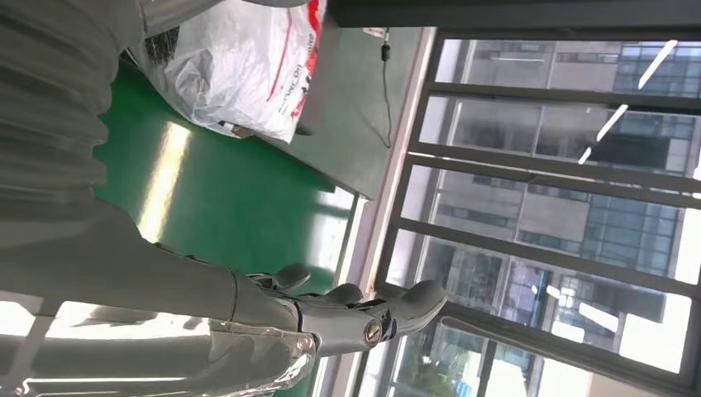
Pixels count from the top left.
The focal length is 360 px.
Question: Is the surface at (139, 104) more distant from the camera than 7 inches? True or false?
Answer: true

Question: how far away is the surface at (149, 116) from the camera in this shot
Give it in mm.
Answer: It's about 334 millimeters away.

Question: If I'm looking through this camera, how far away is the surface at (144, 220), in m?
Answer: Somewhere near 0.354 meters.

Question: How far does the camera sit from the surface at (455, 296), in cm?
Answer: About 263.6 centimeters.

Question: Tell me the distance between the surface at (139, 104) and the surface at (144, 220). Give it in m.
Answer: Just about 0.113 meters.

